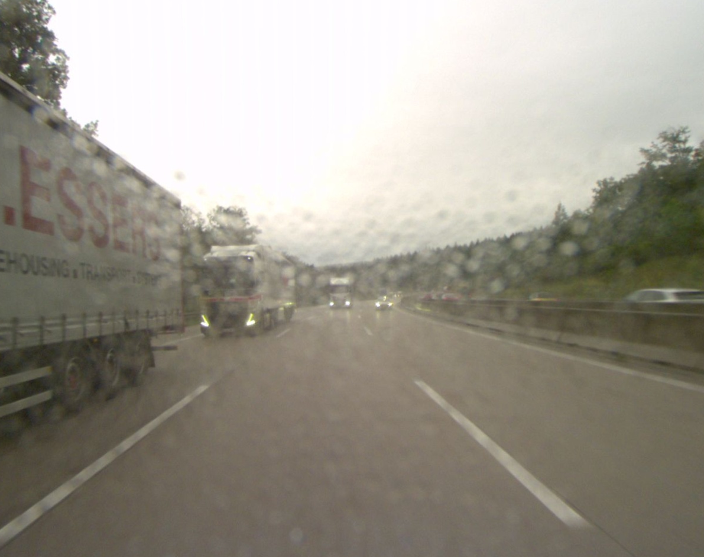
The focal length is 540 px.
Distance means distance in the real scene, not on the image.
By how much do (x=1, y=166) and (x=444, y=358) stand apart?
10.9 meters

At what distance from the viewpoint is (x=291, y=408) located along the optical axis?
8064mm

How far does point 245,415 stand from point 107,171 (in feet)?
14.5

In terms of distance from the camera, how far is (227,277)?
78.5ft

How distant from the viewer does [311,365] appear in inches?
513

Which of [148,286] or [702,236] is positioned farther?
[702,236]

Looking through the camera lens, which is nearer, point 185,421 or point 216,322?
point 185,421

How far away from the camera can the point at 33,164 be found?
614cm

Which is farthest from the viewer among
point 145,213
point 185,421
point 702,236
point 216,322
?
point 702,236

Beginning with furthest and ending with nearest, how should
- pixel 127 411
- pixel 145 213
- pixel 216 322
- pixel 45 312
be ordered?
pixel 216 322
pixel 145 213
pixel 127 411
pixel 45 312

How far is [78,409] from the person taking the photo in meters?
7.02

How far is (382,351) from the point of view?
621 inches

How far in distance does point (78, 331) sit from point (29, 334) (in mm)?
1195

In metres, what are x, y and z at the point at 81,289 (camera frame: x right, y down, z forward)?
(-3.82, 0.15, 7.29)

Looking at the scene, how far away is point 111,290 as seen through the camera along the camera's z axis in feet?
27.0

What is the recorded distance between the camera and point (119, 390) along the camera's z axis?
8.53 m

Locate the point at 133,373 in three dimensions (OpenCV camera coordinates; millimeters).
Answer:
(-3900, 1672, 9178)

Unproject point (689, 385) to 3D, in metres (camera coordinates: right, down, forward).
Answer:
(5.70, 1.84, 9.53)

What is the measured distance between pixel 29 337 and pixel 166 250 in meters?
5.71

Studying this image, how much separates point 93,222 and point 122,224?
1208 mm

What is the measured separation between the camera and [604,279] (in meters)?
67.4

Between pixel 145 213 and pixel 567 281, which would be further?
pixel 567 281

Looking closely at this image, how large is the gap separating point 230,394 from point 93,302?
2888 millimetres
